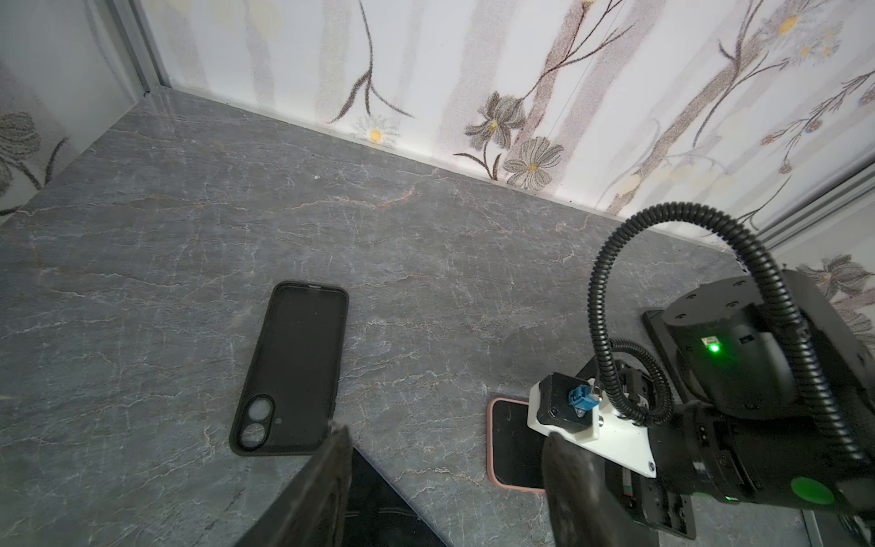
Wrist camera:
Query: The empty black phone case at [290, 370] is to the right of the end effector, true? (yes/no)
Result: No
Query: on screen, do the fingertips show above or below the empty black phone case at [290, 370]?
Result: In the photo, the fingertips are below the empty black phone case at [290, 370].
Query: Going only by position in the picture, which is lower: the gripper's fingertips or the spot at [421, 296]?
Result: In the picture, the gripper's fingertips appear lower than the spot at [421, 296].
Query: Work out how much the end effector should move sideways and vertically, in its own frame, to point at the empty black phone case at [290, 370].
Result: It's 14.1 centimeters left and 11.5 centimeters down in the gripper's frame.
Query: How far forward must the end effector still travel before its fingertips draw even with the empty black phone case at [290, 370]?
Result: Looks like 15.2 centimeters.
